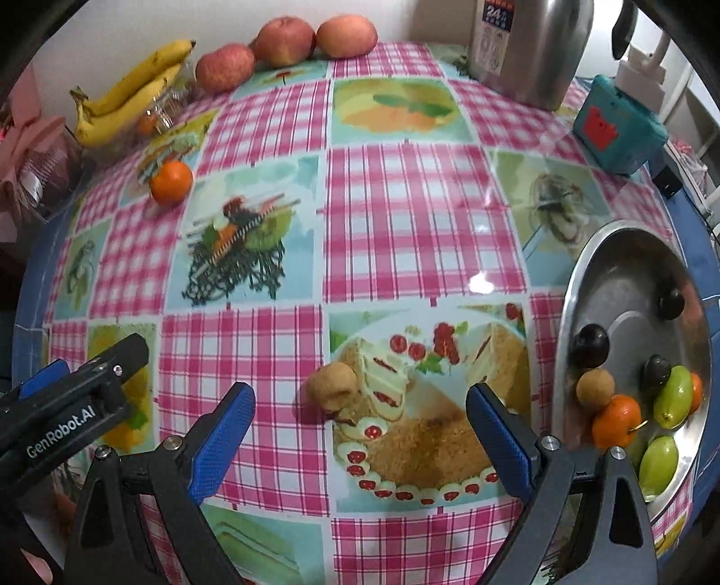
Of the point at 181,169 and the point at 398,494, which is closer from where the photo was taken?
the point at 398,494

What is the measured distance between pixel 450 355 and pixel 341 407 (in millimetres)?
63

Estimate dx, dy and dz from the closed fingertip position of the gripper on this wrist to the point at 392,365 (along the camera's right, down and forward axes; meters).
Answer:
(0.017, -0.007, 0.014)

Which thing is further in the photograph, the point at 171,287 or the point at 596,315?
the point at 171,287

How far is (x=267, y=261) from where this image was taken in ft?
0.54

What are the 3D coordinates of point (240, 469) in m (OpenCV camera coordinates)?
(-0.070, 0.095, 0.133)

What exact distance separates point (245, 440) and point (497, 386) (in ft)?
0.48

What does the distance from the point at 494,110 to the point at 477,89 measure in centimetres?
4.2

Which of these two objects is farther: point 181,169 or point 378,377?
point 181,169

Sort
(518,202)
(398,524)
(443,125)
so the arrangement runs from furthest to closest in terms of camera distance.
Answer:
(443,125) > (518,202) > (398,524)

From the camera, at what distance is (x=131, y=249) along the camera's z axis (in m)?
0.18

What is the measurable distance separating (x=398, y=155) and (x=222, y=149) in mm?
161

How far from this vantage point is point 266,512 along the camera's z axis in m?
0.12

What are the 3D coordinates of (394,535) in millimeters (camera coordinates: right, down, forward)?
(20, 128, 117)

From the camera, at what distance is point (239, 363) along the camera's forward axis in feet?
0.50

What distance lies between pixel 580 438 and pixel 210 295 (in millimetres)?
259

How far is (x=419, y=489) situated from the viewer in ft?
0.41

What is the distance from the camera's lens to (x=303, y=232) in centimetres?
16.8

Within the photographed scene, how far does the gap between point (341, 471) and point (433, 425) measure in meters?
0.06

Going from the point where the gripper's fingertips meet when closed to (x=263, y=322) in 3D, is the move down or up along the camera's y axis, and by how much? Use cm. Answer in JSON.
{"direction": "up", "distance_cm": 2.9}

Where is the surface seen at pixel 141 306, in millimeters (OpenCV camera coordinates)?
(-172, -2, 169)

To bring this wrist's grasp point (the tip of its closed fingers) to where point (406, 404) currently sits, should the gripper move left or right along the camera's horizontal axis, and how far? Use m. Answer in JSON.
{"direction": "right", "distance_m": 0.024}

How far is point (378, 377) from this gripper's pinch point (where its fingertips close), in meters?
0.02

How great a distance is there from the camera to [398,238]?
6.33 inches

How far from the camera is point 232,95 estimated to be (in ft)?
0.76

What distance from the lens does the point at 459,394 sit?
136 mm

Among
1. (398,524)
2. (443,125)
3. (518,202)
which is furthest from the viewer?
(443,125)
